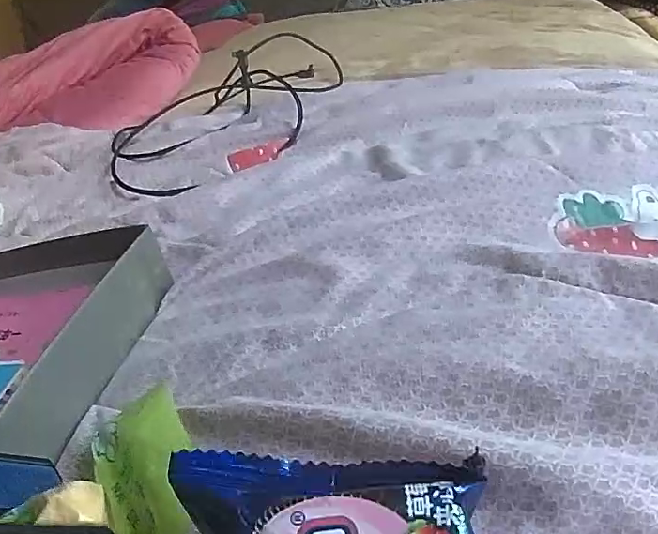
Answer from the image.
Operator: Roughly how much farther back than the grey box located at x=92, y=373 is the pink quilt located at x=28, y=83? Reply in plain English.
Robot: About 623 millimeters.
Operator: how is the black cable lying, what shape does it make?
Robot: it's curled into loose, rounded loops.
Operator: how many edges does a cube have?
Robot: twelve edges
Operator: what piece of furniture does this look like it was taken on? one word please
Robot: bed
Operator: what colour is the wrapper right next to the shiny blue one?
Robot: light green
